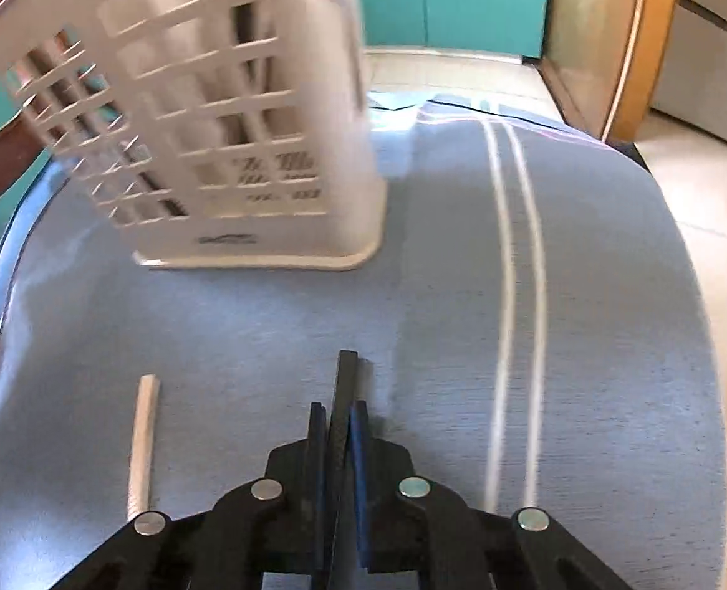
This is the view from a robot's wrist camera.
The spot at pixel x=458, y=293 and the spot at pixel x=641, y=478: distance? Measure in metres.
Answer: 0.101
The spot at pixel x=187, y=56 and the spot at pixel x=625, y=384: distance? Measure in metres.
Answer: 0.181
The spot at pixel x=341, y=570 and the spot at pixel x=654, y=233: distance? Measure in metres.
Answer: 0.196
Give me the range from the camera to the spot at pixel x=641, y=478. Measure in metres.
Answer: 0.096
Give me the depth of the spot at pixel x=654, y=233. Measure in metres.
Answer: 0.147
